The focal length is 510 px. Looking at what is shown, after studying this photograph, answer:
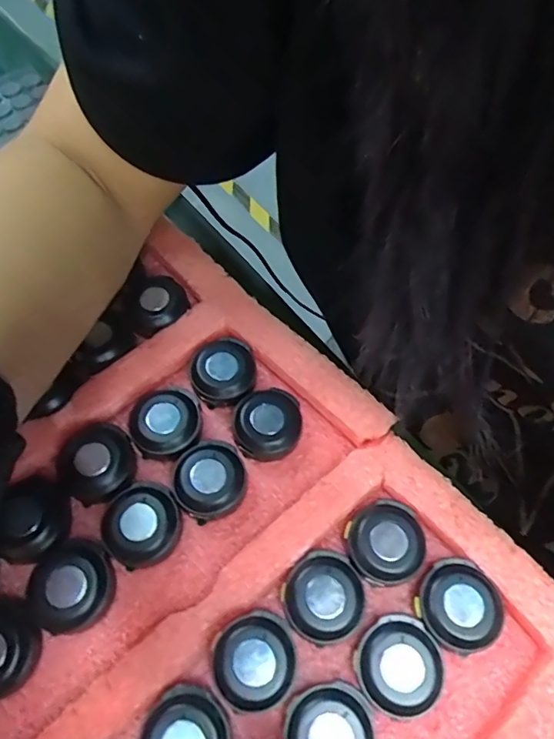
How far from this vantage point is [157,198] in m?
0.229

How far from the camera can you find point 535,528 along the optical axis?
0.266 meters

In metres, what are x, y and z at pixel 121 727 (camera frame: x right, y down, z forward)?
(-0.050, 0.115, 0.165)

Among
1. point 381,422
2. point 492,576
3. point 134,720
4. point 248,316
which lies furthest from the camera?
point 248,316

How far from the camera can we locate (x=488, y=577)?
0.187 metres

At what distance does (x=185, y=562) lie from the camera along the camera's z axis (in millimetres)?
197

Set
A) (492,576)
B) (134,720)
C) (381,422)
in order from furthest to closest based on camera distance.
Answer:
1. (381,422)
2. (492,576)
3. (134,720)

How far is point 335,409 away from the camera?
215mm

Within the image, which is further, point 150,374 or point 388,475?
point 150,374

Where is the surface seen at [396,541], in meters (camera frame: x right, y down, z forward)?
(0.044, 0.064, 0.190)

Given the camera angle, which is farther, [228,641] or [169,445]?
[169,445]

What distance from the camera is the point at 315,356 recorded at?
0.225 m

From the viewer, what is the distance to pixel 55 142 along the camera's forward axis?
0.665ft

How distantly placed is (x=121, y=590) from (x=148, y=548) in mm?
20

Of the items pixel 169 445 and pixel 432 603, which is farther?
pixel 169 445

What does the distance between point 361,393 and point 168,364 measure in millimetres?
86

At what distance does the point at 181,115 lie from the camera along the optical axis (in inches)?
7.72

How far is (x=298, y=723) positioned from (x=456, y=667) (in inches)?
2.35

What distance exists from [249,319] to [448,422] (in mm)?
111

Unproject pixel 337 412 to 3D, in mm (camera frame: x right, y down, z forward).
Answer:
(25, 18, 214)

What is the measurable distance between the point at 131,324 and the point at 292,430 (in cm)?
9.2

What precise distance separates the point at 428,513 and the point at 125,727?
12.7 centimetres

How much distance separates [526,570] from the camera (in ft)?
0.617
